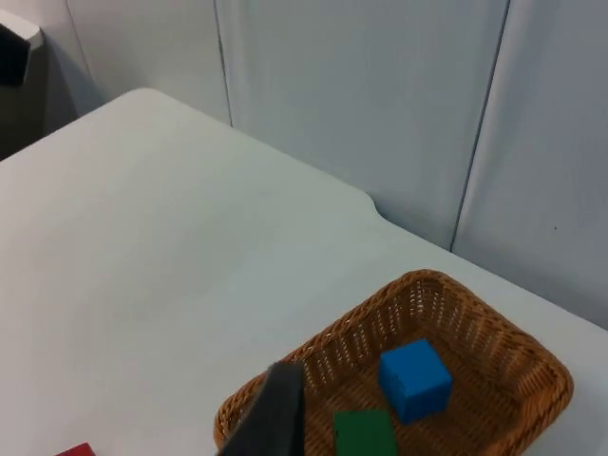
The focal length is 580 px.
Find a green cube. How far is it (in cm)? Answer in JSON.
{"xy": [364, 432], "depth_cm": 50.0}
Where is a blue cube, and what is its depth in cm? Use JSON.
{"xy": [414, 377], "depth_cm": 53.7}
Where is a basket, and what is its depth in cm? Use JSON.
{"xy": [511, 389], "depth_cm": 57.6}
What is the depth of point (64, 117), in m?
1.345
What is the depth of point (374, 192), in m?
0.804
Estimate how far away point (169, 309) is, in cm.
68.1
